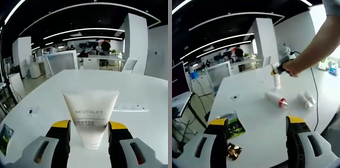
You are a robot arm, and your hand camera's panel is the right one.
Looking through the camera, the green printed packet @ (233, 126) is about 28.0 cm away.
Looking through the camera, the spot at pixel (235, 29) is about 323.8 cm away.
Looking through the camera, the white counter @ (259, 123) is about 28.4 cm away.
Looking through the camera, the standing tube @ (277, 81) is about 48.2 cm away.
